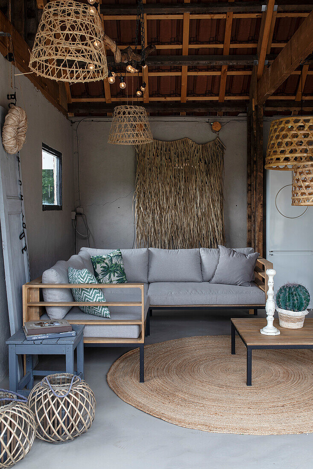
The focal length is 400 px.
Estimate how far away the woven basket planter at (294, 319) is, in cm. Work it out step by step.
Edge pixels: (276, 309), (308, 312)
Physical size ≈ 26.5 cm
Size in pixels = √((308 - 276)² + (312 - 309)²) = 32 px
Depth = focal length × physical size / size in pixels = 400 × 26.5 / 32 = 331.2 cm
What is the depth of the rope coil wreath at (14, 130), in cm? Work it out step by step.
Edge pixels: (18, 106), (10, 154)
Physical size ≈ 38.0 cm
Size in pixels = √((18 - 10)² + (154 - 106)²) = 49 px
Depth = focal length × physical size / size in pixels = 400 × 38.0 / 49 = 310.2 cm
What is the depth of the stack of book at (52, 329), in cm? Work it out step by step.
Edge pixels: (23, 331), (71, 327)
Physical size ≈ 33.5 cm
Size in pixels = √((71 - 23)² + (331 - 327)²) = 48 px
Depth = focal length × physical size / size in pixels = 400 × 33.5 / 48 = 279.2 cm
